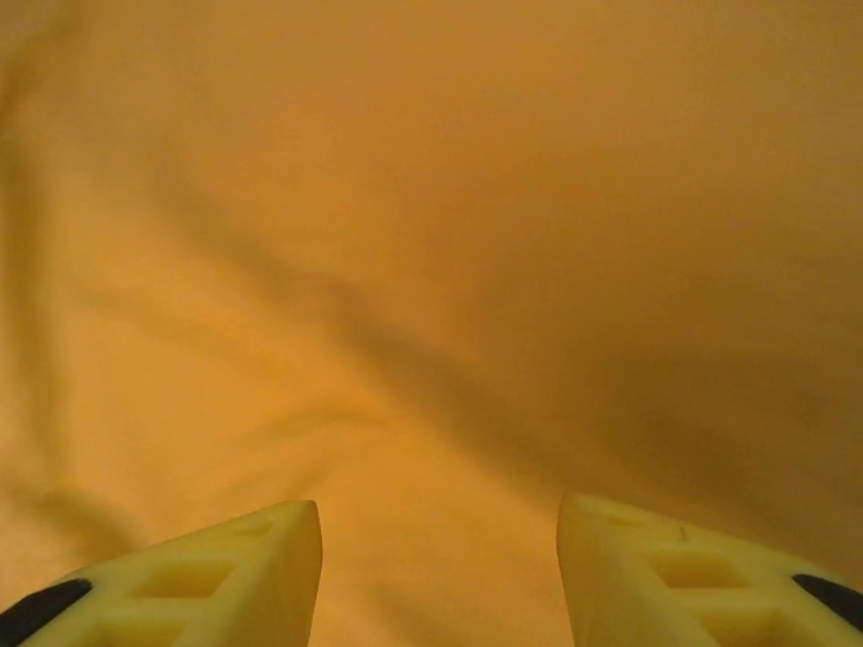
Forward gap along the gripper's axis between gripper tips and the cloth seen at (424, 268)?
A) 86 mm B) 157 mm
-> A
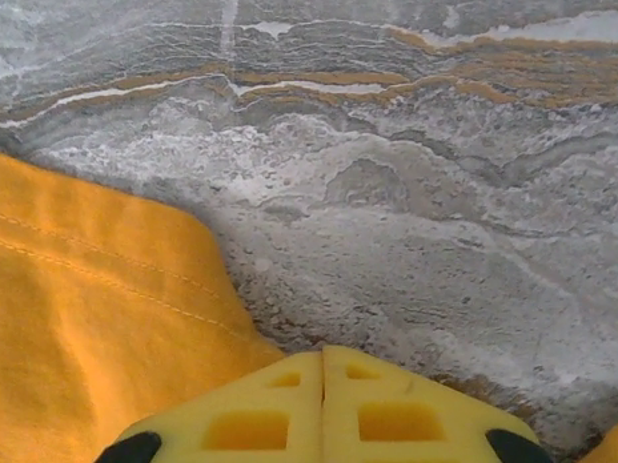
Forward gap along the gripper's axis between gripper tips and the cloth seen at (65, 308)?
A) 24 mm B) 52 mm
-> A
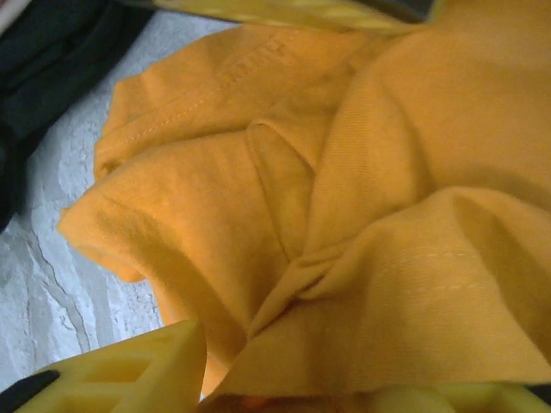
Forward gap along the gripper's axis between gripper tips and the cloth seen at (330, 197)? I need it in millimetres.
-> 16 mm
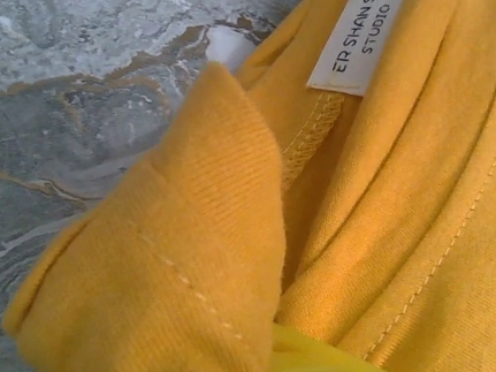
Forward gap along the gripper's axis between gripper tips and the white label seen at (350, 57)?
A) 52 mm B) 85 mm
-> A
